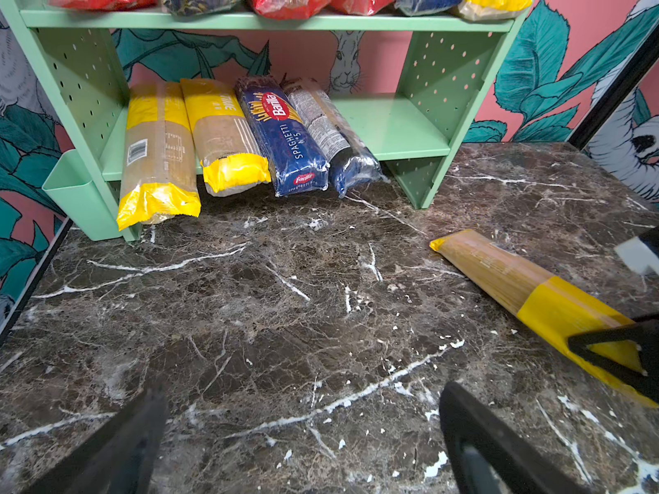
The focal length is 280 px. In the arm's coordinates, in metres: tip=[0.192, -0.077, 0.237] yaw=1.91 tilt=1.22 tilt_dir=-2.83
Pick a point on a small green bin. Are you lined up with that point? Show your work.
Small green bin: at (71, 188)
Where the gripper would land if lowered straight down: (281, 476)
Gap right in the image ≈ -0.277 m
Gap up in the image ≈ 0.260 m
Image right, in the arm's axes = (cos(yaw), sin(yaw)) = (cos(1.91), sin(1.91)) = (-0.333, 0.943)
Image up, in the arm's axes = (-sin(yaw), cos(yaw)) = (-0.943, -0.333)
Move = gap right × image right + gap up × image up = -0.277 × (-0.333, 0.943) + 0.260 × (-0.943, -0.333) = (-0.153, -0.348) m
New position = tip + move = (0.192, -0.077) + (-0.153, -0.348) = (0.039, -0.425) m
Length of the move = √((-0.153)² + (-0.348)²) = 0.380 m
Lined up (within 0.02 m)? 0.380 ≥ 0.02, so no
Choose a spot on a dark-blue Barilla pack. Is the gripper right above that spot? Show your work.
Dark-blue Barilla pack: at (285, 137)
Where the gripper would land if lowered straight down: (281, 476)
Gap right in the image ≈ -0.010 m
Gap up in the image ≈ 0.289 m
Image right, in the arm's axes = (cos(yaw), sin(yaw)) = (cos(1.91), sin(1.91)) = (-0.333, 0.943)
Image up, in the arm's axes = (-sin(yaw), cos(yaw)) = (-0.943, -0.333)
Move = gap right × image right + gap up × image up = -0.010 × (-0.333, 0.943) + 0.289 × (-0.943, -0.333) = (-0.269, -0.106) m
New position = tip + move = (0.192, -0.077) + (-0.269, -0.106) = (-0.077, -0.183) m
Length of the move = √((-0.269)² + (-0.106)²) = 0.289 m
Lined up (within 0.02 m)? 0.289 ≥ 0.02, so no
